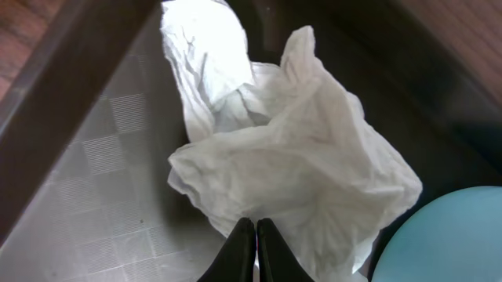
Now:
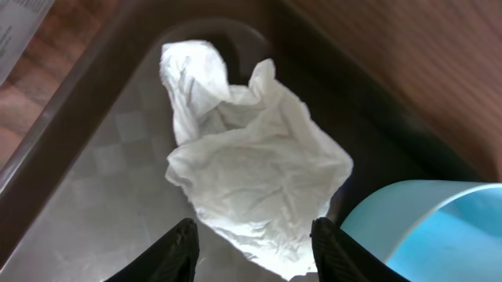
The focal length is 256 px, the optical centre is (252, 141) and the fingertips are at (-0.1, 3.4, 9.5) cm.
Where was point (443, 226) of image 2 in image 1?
out of view
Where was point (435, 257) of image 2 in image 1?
out of view
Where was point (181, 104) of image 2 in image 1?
[189, 85]
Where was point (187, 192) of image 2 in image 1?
[194, 202]
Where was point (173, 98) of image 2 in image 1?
[179, 77]
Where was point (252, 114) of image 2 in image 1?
[283, 103]
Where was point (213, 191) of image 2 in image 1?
[226, 204]
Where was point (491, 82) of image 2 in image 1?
out of view
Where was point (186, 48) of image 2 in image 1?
[194, 7]
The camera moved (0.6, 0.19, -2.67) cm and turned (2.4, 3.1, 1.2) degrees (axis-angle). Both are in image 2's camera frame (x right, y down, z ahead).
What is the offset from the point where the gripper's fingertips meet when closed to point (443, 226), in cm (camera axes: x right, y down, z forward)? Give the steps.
In image 1: out of view, so can't triangulate
Estimated depth ≈ 12.0 cm
Right of the camera ≈ 9.1 cm
Down from the camera ≈ 4.1 cm
Offset = (right, down, depth) - fingertips = (9.1, 4.1, 12.0) - (-0.1, 3.4, 9.5) = (9.2, 0.7, 2.5) cm
Between the fingers? no
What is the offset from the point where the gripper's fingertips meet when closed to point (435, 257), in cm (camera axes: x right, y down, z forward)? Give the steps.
In image 1: out of view, so can't triangulate
Estimated depth ≈ 10.9 cm
Right of the camera = (x - centre x) · depth / focal length = (435 - 252) · 10.9 / 256 = 7.8 cm
Down from the camera = (y - centre y) · depth / focal length = (257 - 141) · 10.9 / 256 = 4.9 cm
Offset = (right, down, depth) - fingertips = (7.8, 4.9, 10.9) - (-0.1, 3.4, 9.5) = (7.9, 1.5, 1.4) cm
Between the fingers? no
